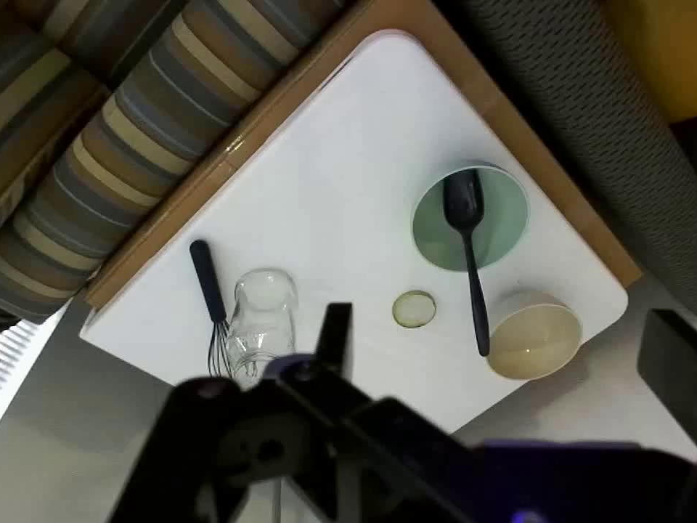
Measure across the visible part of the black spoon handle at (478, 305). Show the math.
True size: about 16.1 cm
Endpoints: (469, 233), (485, 357)
Size in the image = sqrt((485 - 469)^2 + (357 - 233)^2) = 125 px
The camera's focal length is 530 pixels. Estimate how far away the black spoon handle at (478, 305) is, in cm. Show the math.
Distance from the camera = focal length * true size / size in the image = 530 * 16.1 / 125 = 68.3 cm
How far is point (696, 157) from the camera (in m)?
0.903
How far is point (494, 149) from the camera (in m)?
0.687
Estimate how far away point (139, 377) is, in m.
1.289
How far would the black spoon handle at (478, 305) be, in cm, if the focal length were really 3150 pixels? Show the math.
Distance from the camera = focal length * true size / size in the image = 3150 * 16.1 / 125 = 405.7 cm
